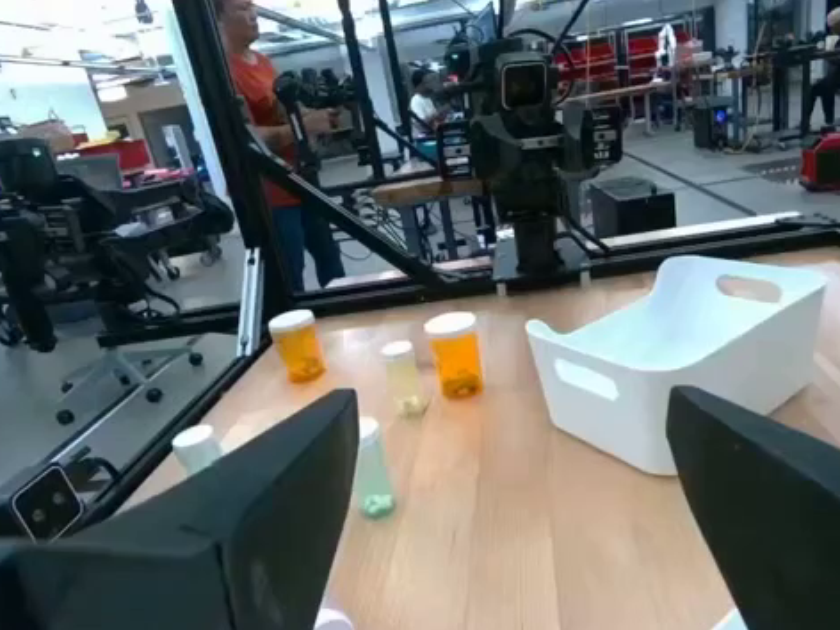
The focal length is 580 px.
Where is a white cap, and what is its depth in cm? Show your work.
Pixel: (454, 324)
Endpoints: (426, 324), (474, 324)
Size in pixels = 474 - 426 = 48 px
Physical size ≈ 4.4 cm
Distance from the camera = focal length · physical size / size in pixels = 580 · 4.4 / 48 = 53.2 cm
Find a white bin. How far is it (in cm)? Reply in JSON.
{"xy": [682, 326], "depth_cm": 50.8}
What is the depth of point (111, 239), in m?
0.788
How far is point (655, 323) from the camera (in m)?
0.508
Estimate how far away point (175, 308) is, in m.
0.860
